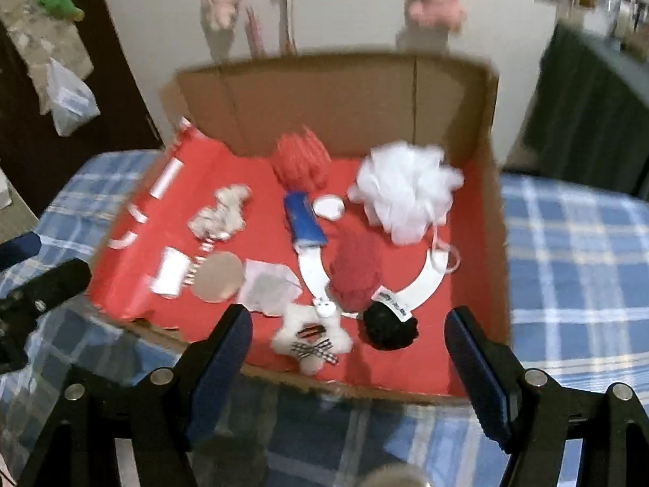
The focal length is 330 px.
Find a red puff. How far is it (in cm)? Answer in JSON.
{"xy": [300, 160], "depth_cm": 32.6}
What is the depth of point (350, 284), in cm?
25.1
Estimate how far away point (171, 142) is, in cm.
35.3
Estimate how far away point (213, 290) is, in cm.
28.3
